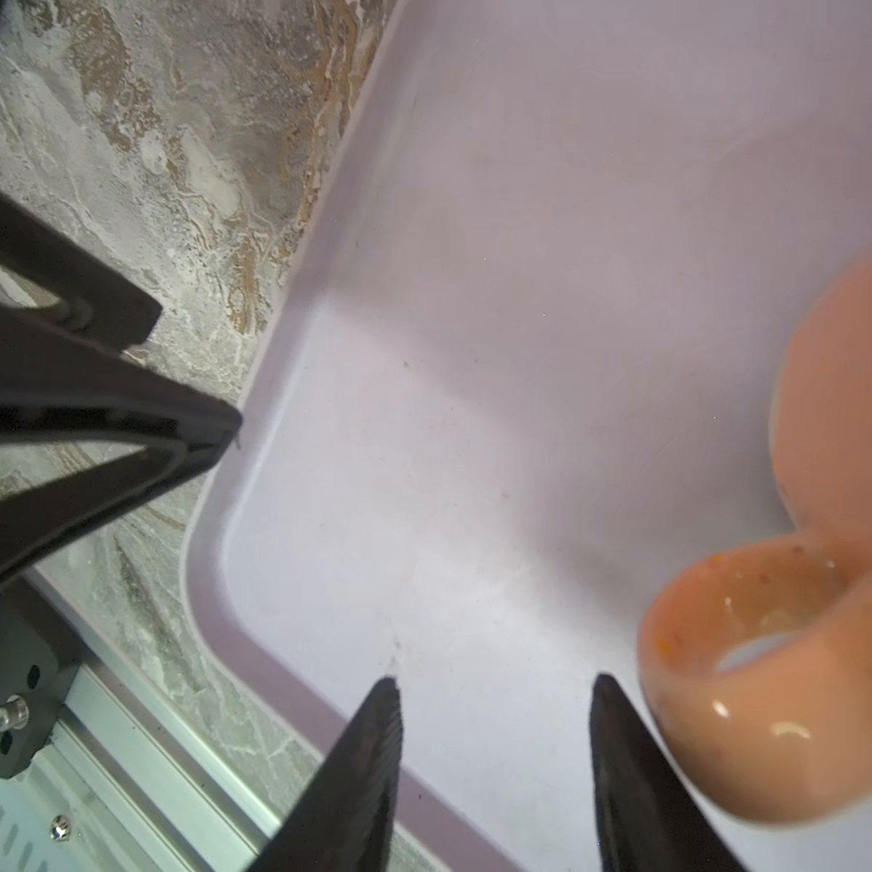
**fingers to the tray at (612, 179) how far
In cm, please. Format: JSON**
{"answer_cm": 13.0}

